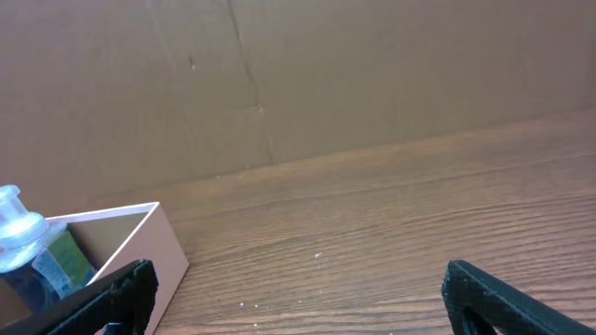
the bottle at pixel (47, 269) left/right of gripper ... Left.
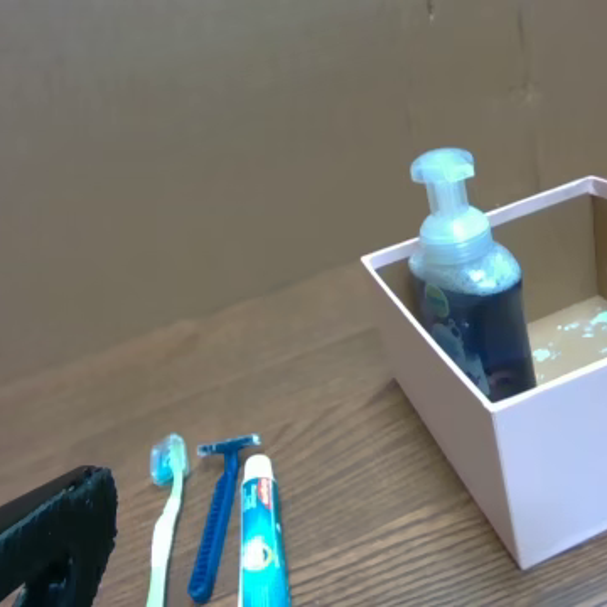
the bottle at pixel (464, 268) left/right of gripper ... Right.
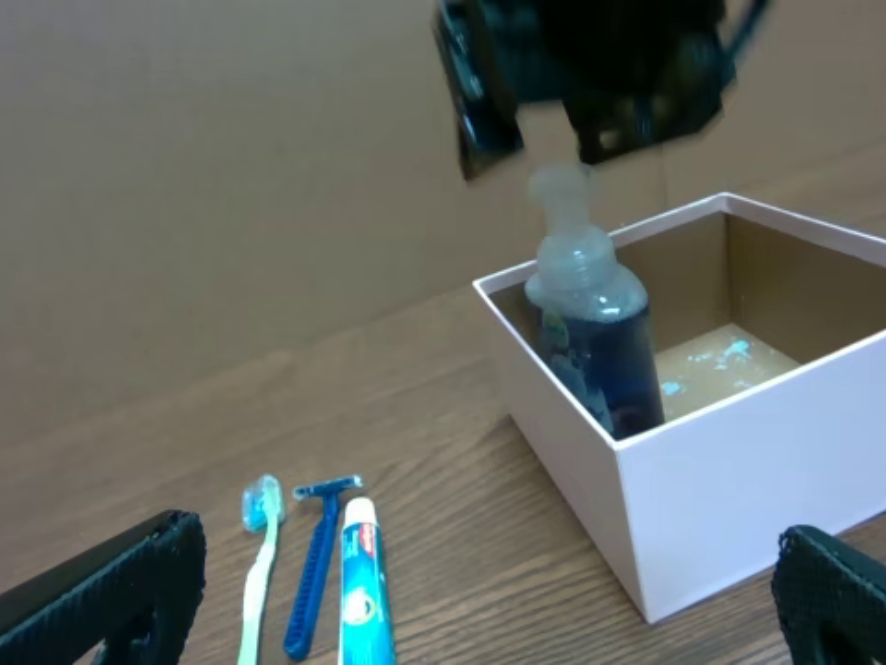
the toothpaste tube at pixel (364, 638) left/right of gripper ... Left.
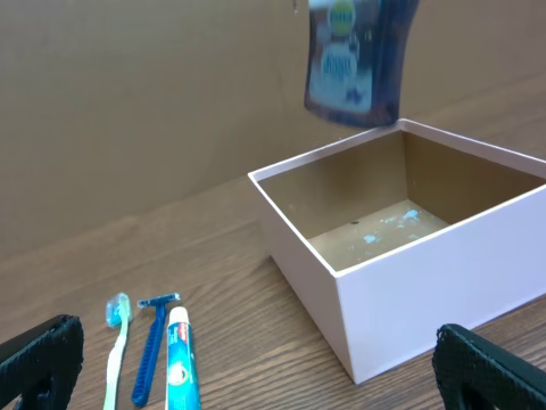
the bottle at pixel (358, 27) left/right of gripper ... Right.
